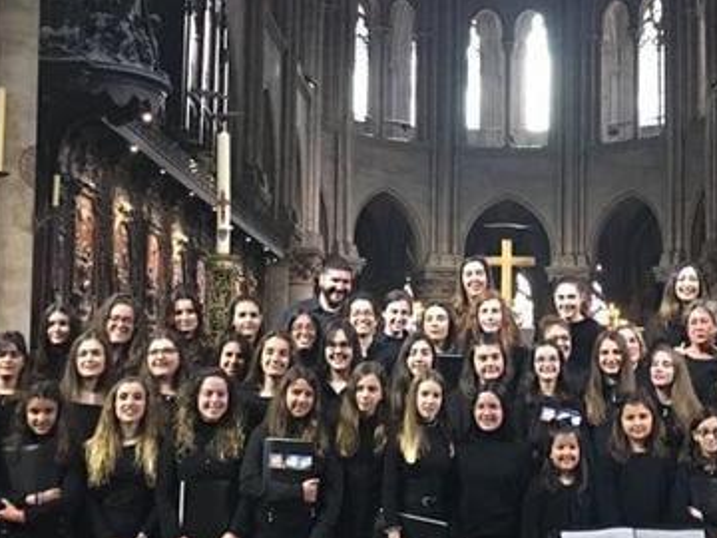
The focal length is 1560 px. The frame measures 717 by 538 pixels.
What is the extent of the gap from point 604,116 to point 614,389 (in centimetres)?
3834

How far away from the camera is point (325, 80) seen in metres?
38.3

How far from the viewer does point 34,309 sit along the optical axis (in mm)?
14836

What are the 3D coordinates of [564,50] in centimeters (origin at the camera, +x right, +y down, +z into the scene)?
(603, -641, 4559)

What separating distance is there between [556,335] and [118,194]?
33.8 ft

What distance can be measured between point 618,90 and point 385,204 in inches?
300

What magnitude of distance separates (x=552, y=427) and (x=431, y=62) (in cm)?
3817

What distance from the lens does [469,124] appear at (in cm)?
4569

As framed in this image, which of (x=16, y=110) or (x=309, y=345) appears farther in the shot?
(x=16, y=110)

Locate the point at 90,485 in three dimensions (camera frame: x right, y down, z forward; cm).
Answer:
(-123, 100, 745)

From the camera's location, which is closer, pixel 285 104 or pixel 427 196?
pixel 285 104

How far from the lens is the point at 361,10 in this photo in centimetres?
4436

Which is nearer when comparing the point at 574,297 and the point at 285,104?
the point at 574,297

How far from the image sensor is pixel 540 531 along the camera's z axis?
735cm

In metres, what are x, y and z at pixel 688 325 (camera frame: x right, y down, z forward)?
(1.78, 0.31, 8.31)

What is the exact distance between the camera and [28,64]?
12.7m

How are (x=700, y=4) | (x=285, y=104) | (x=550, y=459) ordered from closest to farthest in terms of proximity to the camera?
1. (x=550, y=459)
2. (x=285, y=104)
3. (x=700, y=4)

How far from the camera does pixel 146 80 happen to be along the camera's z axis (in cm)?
1354

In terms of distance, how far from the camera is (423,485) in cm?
744

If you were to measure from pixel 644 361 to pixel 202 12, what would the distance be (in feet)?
39.8

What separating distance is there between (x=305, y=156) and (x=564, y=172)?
1214cm

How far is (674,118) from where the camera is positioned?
139 feet

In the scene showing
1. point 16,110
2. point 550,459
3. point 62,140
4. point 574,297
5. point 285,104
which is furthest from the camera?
point 285,104
